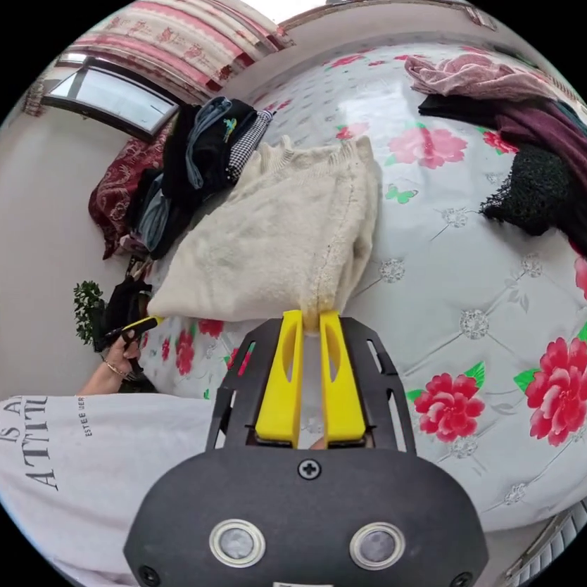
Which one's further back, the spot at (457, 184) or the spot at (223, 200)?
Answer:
The spot at (223, 200) is further.
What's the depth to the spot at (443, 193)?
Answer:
It's about 229 millimeters away.
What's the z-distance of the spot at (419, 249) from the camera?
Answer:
It's 235 millimeters away.
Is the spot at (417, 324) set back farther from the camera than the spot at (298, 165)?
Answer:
no
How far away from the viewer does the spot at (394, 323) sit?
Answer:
I'd estimate 229 millimeters.
